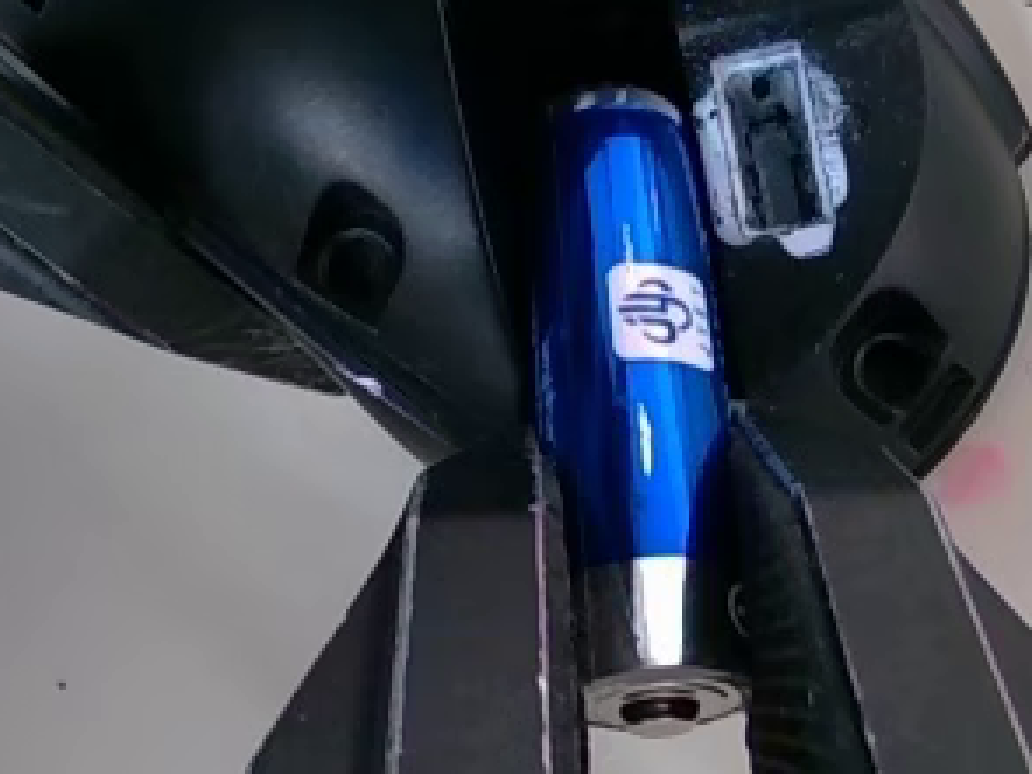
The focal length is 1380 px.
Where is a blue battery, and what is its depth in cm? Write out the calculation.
Position in the image: (620, 306)
Endpoints: (616, 88), (646, 731)
Apparent span = √((646 − 616)² + (731 − 88)²) = 644 px
Actual span ≈ 4.7 cm
Depth = focal length × actual span ÷ apparent span = 1380 × 4.7 ÷ 644 = 10.1 cm
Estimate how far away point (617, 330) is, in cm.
9.7
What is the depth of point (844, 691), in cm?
6.6
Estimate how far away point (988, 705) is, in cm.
6.5
